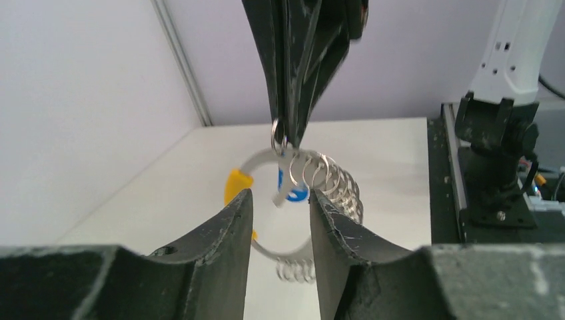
Looking at this photo, what's the depth of the spot at (48,299)? (in cm)
3.0 cm
Tell me the distance between the camera and the spot at (377,89). (in cm)
74.4 cm
Measured from the camera, is the spot at (345,115) farther than the spot at (464,225)?
yes
If you stretched a string from the spot at (364,139) straight to the spot at (470,104), how long would it be? (in cm)
28.4 cm
What's the camera depth reading for the spot at (260,271)? (in cm)
41.4 cm
